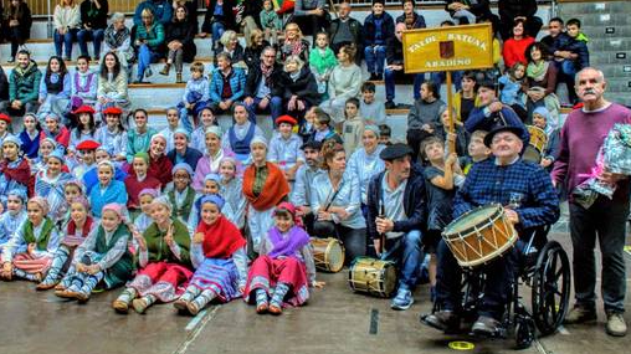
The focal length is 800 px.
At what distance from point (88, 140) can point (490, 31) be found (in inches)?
215

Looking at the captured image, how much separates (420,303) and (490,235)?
185 centimetres

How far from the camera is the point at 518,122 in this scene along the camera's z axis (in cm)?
763

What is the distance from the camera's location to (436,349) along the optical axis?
5827 millimetres

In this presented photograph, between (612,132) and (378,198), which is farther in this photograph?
(378,198)

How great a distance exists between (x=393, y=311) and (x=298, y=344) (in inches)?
48.4

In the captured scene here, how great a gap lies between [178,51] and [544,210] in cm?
907

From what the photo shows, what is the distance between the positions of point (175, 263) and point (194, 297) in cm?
68

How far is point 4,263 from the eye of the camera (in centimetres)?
805

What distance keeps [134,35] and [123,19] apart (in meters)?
0.52

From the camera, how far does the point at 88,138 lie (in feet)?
37.5

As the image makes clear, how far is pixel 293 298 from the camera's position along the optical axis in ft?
23.3

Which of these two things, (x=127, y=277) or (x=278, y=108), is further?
(x=278, y=108)

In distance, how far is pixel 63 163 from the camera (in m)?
9.66

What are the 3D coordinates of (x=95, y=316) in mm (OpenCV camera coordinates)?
(-1864, 1178, 6727)

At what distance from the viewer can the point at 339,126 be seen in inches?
452

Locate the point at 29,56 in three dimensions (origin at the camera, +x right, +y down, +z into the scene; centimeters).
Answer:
(-484, -203, 1324)

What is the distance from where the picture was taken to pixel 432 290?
6181 mm

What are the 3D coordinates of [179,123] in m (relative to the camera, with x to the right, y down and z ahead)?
(-1.98, -0.78, 11.59)

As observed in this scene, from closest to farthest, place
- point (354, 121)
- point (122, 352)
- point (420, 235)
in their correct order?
point (122, 352) → point (420, 235) → point (354, 121)

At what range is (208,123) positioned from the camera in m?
11.1

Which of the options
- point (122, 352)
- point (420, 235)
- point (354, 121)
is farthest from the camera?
point (354, 121)
